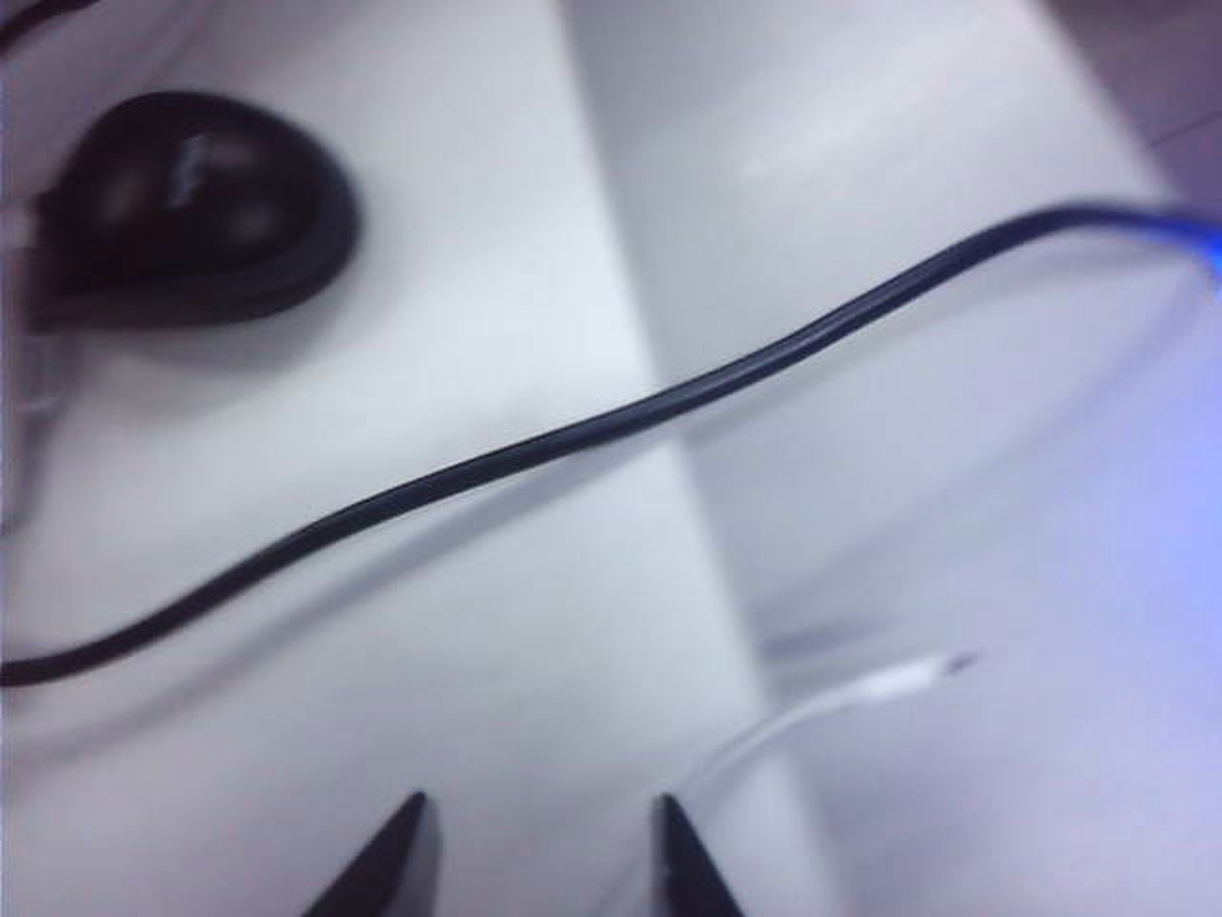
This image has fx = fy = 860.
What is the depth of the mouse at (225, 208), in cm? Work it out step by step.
Physical span ≈ 8.9 cm
Opposite edges: (35, 212), (356, 206)
Span in pixels = sqrt((356 - 35)^2 + (212 - 206)^2) = 321 px
Depth = focal length * physical span / span in pixels = 860 * 8.9 / 321 = 23.8 cm
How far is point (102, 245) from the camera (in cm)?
22.3
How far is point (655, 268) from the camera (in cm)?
27.6
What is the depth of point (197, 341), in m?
0.25
